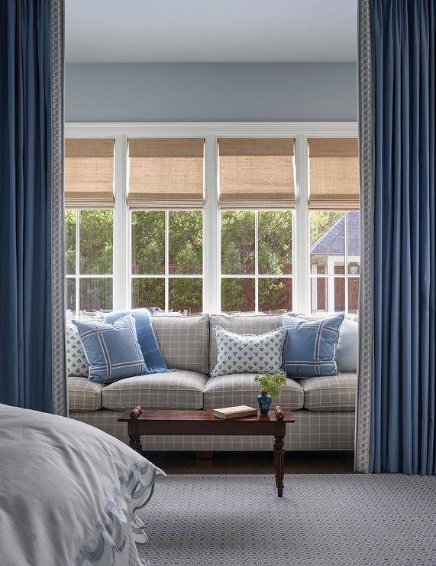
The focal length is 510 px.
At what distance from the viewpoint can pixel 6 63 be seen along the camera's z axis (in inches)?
123

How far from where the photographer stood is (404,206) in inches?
124

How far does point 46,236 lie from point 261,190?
79.2 inches

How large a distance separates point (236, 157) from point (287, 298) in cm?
132

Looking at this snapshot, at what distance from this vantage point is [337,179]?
445cm

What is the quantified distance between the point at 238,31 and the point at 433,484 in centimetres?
348

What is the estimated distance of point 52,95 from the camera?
313 centimetres

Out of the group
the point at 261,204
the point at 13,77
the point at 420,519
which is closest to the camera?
the point at 420,519

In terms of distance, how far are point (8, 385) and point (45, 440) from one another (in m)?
1.89

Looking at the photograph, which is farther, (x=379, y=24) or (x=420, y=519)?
(x=379, y=24)

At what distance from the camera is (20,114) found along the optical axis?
3.11 metres

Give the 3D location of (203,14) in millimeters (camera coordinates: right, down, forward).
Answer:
(-107, -1976, 3729)

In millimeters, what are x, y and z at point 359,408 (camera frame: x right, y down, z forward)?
(887, 788, 3170)

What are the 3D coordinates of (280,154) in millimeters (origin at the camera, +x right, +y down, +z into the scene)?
(552, -1127, 4449)

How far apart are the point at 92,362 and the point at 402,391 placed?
2091 mm

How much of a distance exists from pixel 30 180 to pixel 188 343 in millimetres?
1714

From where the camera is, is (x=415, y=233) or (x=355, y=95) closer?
(x=415, y=233)

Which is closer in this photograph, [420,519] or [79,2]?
[420,519]

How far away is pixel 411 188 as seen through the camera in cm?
318

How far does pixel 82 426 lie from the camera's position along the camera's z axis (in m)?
1.57

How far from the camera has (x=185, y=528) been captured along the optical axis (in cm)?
242

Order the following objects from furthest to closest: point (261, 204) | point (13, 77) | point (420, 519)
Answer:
point (261, 204), point (13, 77), point (420, 519)

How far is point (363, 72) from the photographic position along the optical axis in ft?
10.5
